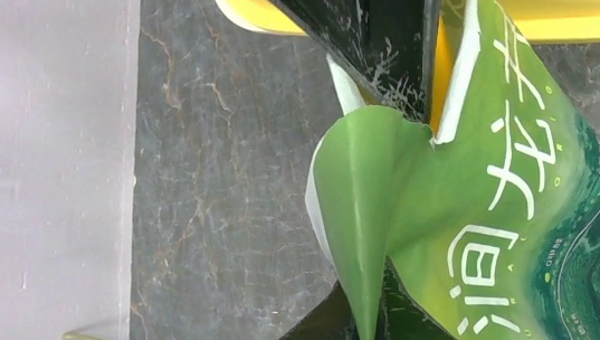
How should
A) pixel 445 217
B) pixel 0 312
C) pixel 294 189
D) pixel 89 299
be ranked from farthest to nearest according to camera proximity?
pixel 89 299
pixel 0 312
pixel 294 189
pixel 445 217

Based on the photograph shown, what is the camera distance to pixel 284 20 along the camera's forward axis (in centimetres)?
34.7

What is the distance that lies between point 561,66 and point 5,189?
1.591 feet

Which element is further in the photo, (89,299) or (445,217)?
(89,299)

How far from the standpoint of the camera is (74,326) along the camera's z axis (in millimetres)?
534

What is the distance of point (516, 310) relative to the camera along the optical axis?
0.18 metres

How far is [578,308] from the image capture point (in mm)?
221

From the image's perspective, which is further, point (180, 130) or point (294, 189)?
point (180, 130)

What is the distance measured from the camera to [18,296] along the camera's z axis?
1.613ft

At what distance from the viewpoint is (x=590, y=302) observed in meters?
0.23

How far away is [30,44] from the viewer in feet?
1.63

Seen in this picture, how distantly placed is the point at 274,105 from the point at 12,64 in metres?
0.24

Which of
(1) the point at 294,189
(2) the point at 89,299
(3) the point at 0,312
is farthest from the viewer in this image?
(2) the point at 89,299

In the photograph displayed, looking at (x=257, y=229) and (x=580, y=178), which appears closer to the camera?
(x=580, y=178)

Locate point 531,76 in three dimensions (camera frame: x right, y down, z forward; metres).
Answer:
(0.087, -0.036, 0.174)

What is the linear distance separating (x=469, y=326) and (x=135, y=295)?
0.47 m

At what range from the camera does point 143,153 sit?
0.56 m

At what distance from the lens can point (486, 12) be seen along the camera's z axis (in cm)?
16.3

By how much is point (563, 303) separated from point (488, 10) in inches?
5.58

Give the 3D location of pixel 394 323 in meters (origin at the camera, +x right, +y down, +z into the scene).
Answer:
(0.018, 0.029, 0.088)

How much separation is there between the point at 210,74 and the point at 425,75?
0.38 meters

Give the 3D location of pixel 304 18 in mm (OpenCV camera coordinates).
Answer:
(2, -49, 161)

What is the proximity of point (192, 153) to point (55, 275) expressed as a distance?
183mm
